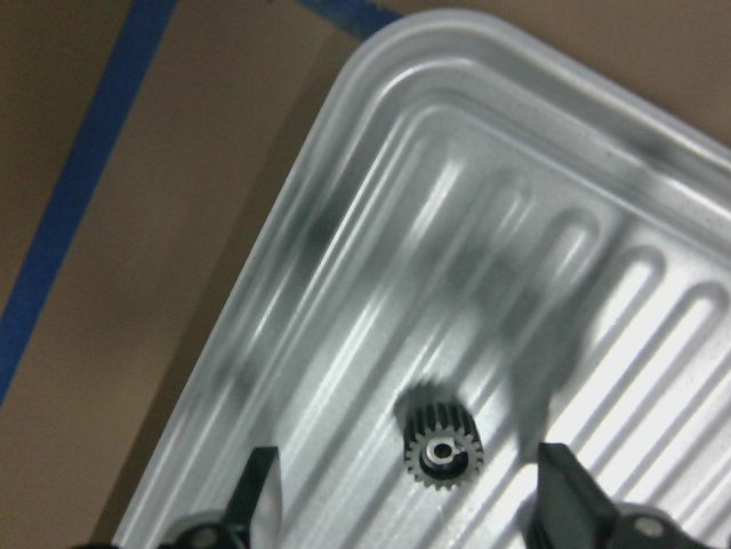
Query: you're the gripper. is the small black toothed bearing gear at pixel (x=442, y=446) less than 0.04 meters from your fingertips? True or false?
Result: True
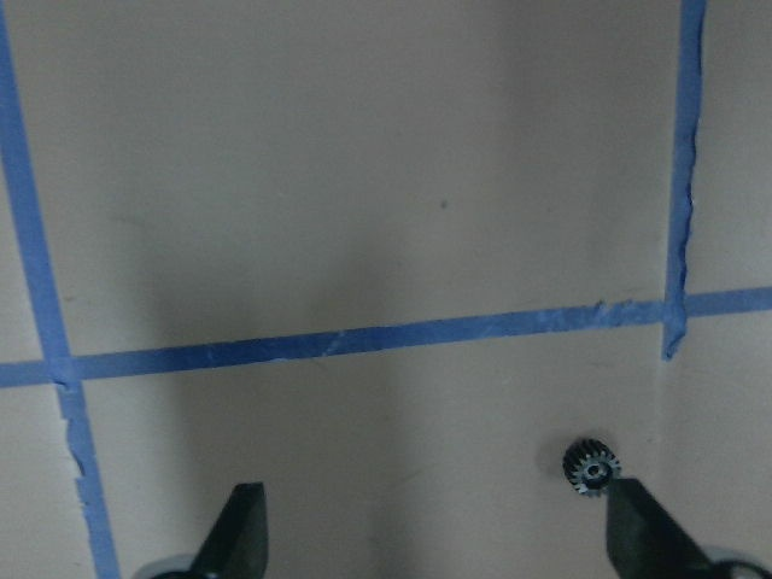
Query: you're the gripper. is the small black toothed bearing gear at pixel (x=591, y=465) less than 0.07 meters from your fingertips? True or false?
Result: False
